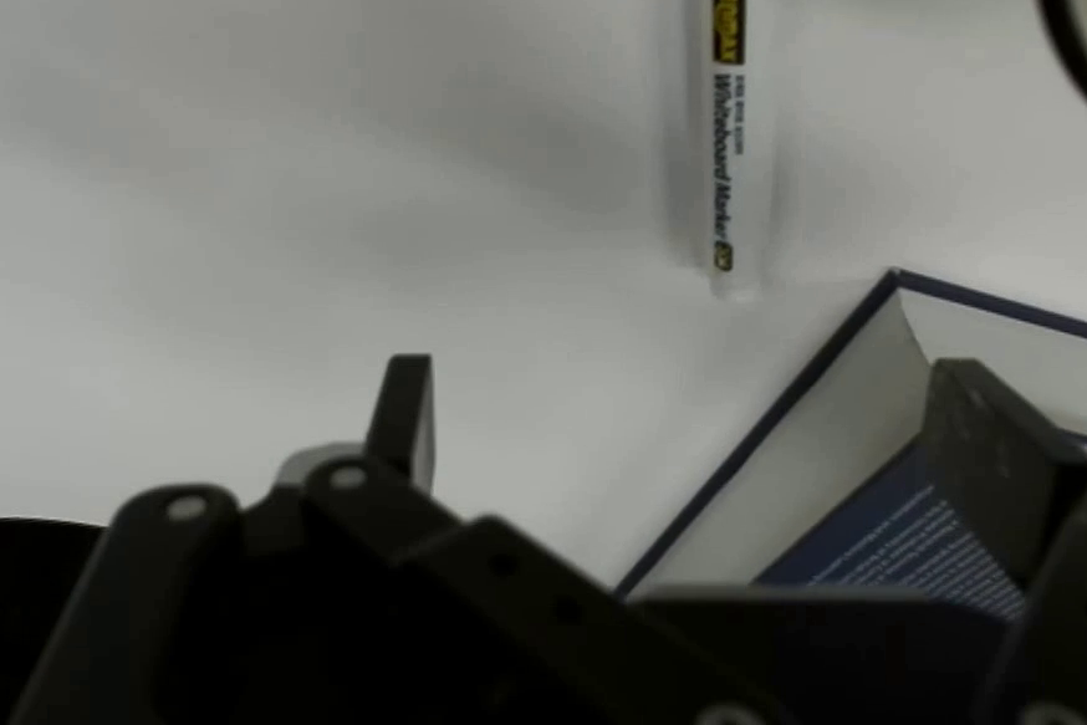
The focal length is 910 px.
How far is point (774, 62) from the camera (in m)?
0.18
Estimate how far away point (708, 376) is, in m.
0.27
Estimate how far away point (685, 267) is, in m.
0.24
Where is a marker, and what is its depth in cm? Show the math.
Position in the image: (731, 80)
Endpoints: (702, 63), (777, 64)
Size in pixels = √((777 - 702)² + (64 - 63)²) = 75 px
True size ≈ 1.4 cm
Depth = focal length · true size / size in pixels = 910 · 1.4 / 75 = 17.0 cm
